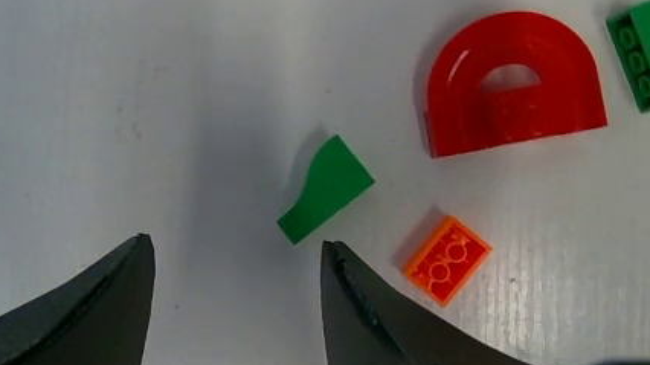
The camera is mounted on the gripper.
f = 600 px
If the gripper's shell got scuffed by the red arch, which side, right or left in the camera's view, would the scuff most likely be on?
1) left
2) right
2
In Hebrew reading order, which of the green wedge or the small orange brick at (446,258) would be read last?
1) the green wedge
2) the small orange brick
1
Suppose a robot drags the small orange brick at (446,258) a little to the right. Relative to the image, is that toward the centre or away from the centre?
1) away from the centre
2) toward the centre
1
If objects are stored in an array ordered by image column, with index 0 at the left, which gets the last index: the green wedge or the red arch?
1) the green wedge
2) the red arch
2
